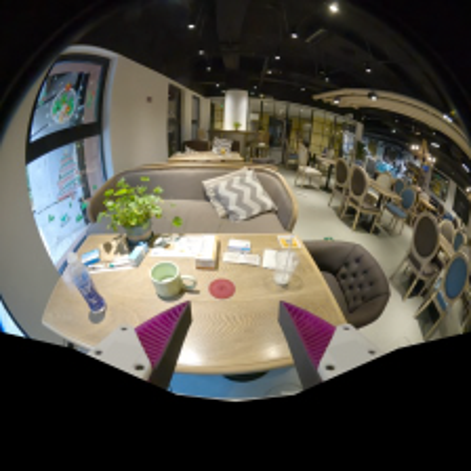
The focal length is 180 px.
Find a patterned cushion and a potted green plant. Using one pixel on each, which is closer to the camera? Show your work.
Patterned cushion: at (238, 194), depth ≈ 147.2 cm
Potted green plant: at (131, 207), depth ≈ 66.1 cm
Comparison: 66.1 < 147.2
Closer to the camera: potted green plant
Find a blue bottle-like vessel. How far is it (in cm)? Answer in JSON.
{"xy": [91, 297], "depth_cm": 41.4}
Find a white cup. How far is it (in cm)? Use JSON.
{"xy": [282, 265], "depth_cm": 59.5}
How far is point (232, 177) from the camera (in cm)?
155.8
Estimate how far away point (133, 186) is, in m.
1.603
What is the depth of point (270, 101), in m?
4.877
